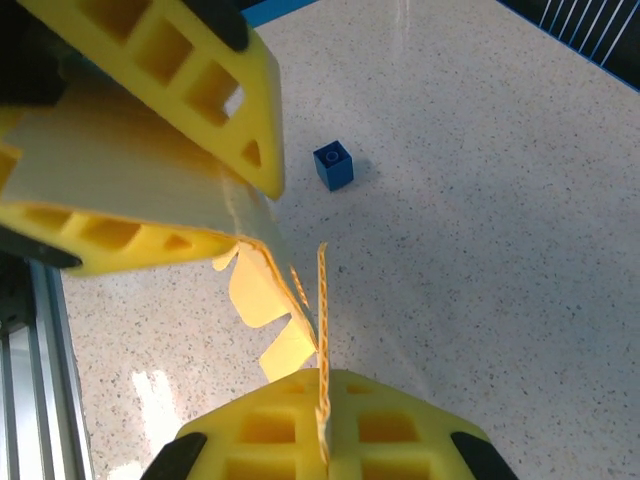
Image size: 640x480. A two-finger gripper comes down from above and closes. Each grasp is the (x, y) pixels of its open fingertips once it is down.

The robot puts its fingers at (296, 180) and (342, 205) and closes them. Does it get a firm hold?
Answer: No

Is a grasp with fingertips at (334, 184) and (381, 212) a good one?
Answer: No

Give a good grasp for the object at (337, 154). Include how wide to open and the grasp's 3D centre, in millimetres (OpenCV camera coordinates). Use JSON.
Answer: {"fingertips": [[314, 182], [354, 162]], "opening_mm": 54, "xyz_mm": [15, -82, 449]}

